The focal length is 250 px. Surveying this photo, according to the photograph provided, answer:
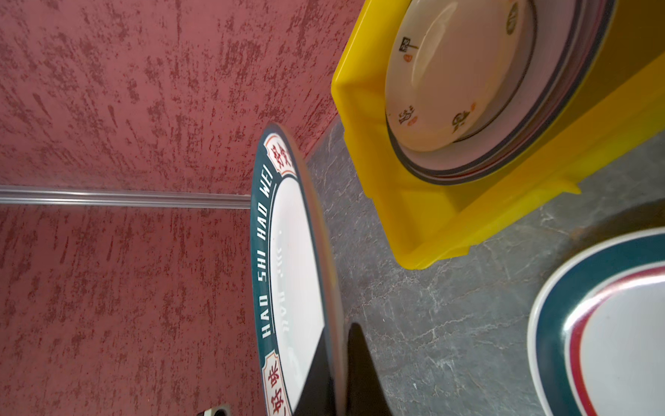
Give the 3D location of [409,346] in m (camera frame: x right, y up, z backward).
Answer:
(0.098, -0.162, -0.324)

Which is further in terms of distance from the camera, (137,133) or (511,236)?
(137,133)

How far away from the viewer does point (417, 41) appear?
25.9cm

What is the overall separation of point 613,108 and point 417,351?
29.3 centimetres

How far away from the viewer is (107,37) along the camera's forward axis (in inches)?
12.74

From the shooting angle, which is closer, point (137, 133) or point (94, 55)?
point (94, 55)

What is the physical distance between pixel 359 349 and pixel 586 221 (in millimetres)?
207

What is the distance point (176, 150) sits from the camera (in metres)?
0.578

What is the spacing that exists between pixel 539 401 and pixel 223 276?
2.558 ft

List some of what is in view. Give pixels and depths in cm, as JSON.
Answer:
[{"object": "raised plate", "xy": [293, 274], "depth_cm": 17.6}]

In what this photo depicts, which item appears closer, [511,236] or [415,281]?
[511,236]

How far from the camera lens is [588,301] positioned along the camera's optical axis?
173mm

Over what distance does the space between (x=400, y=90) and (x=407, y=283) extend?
0.730ft

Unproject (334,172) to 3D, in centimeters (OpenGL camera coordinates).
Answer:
(0.5, 6.9, -51.3)

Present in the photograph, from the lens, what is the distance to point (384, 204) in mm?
233

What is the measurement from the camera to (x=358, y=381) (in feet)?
0.219

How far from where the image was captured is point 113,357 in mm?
634

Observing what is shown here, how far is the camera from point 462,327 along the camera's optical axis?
0.858ft
